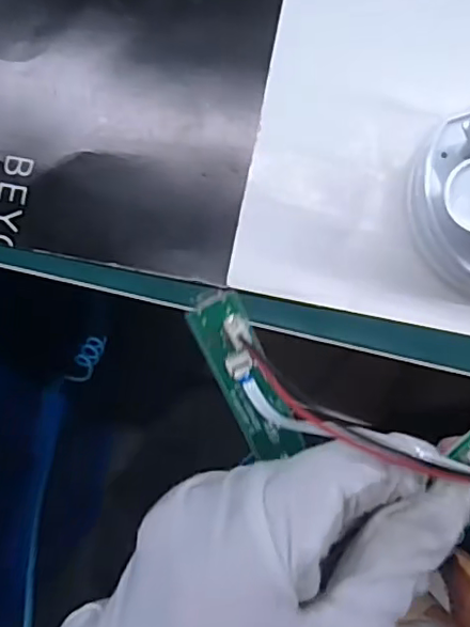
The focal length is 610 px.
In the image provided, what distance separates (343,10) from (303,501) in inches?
6.90

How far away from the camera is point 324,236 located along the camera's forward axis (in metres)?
0.219

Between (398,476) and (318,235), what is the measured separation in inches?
3.82

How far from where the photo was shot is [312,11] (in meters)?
0.217

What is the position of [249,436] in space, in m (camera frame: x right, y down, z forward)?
(0.006, 0.041, 0.211)

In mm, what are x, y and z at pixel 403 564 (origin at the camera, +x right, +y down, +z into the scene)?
(42, 61, 152)

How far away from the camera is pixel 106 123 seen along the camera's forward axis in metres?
0.230

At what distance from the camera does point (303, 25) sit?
8.55 inches

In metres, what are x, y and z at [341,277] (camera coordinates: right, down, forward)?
(0.040, -0.014, 0.221)

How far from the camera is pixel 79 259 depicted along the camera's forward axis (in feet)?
0.760

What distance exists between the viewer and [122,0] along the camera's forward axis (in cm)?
22.9

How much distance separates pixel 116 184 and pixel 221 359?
8.1cm

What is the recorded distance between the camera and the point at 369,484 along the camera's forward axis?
0.481 ft

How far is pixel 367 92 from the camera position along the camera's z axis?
21.6 cm

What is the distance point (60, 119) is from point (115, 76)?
2.7cm

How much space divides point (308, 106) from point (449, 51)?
5.6 centimetres

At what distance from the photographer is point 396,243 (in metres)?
0.217

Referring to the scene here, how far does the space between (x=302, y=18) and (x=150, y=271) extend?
111 millimetres
